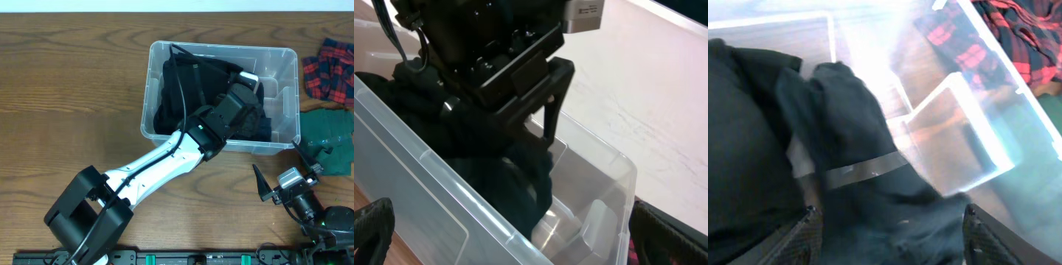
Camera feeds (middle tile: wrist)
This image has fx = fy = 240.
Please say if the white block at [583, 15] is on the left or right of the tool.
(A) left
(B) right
B
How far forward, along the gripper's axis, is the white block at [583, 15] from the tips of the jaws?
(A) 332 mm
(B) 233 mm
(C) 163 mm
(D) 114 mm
D
